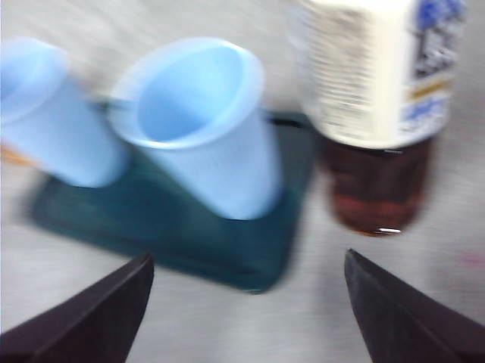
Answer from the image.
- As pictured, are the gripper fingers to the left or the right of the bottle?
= left
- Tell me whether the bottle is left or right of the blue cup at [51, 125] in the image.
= right
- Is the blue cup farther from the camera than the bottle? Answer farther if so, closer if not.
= farther
